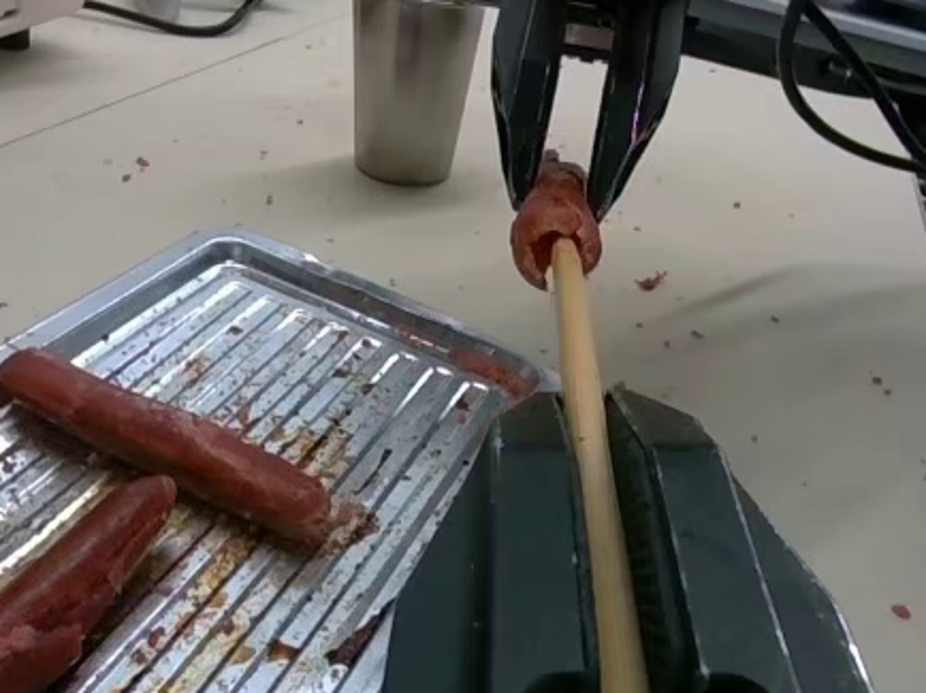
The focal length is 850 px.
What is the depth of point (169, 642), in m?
0.176
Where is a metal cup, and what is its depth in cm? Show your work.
Location: (417, 75)
Edge pixels: (353, 76), (470, 76)
Apparent size = 470 - 353 = 117 px
Real size: about 5.2 cm
Depth = focal length * real size / apparent size = 850 * 5.2 / 117 = 37.8 cm
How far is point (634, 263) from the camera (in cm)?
36.4
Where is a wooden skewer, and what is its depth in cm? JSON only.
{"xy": [579, 391], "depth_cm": 10.3}
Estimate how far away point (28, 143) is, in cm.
36.6
